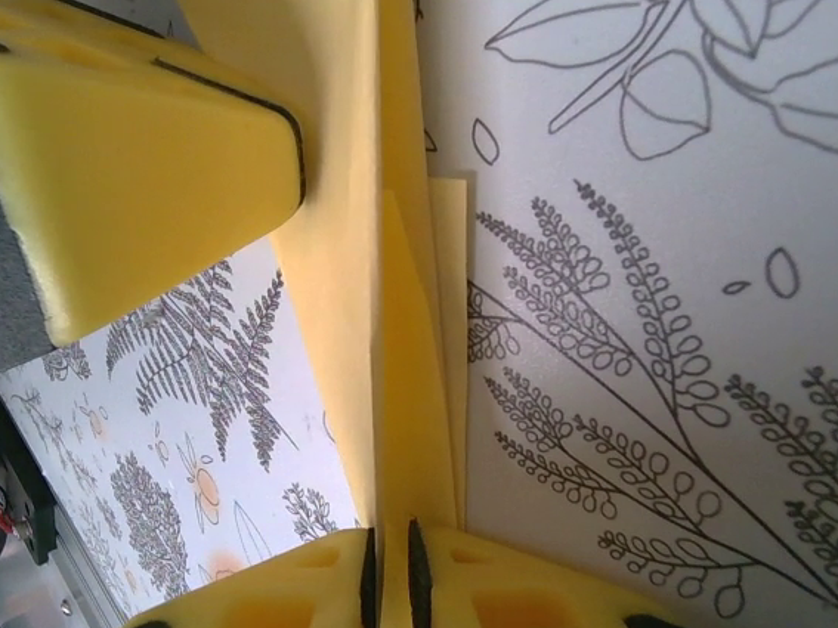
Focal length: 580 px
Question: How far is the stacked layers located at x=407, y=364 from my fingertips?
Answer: Roughly 0.034 meters.

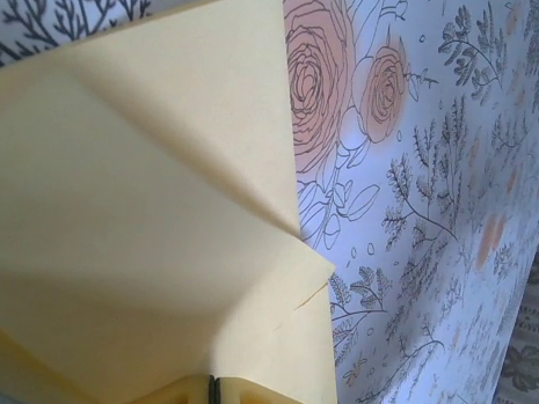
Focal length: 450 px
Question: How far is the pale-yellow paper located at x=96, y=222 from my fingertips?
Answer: Roughly 0.050 meters.

